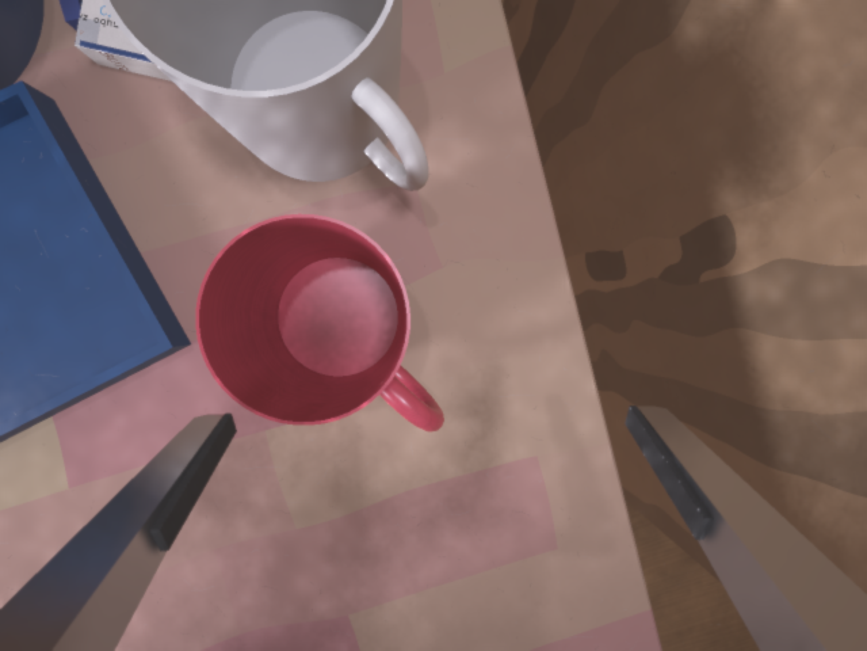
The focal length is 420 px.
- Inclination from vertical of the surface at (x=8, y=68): 4 degrees
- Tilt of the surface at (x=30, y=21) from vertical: 4 degrees
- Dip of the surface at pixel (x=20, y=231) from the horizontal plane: 0 degrees
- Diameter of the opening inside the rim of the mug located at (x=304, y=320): 7.6 centimeters
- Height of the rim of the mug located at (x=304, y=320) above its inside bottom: 7.7 centimeters
